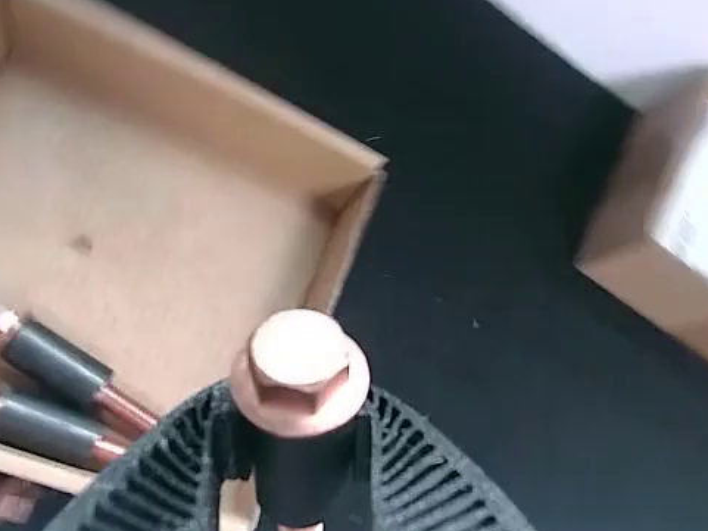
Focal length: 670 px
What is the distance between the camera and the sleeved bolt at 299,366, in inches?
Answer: Approx. 4.2 inches
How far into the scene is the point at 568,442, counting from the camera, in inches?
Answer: Approx. 13.0 inches
